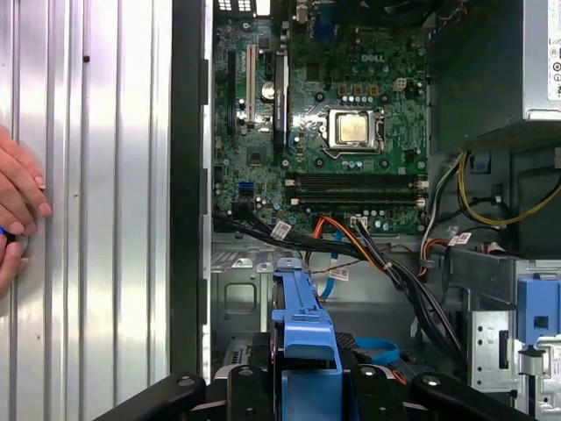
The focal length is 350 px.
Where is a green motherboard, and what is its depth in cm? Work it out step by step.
Pixel: (355, 138)
Edges: (317, 216), (322, 41)
Apparent size = sqrt((322 - 317)^2 + (216 - 41)^2) = 175 px
Actual size ≈ 20.2 cm
Distance = focal length * actual size / apparent size = 350 * 20.2 / 175 = 40.4 cm
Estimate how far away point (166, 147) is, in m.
0.409
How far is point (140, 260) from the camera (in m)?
0.407
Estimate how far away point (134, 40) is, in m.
0.409
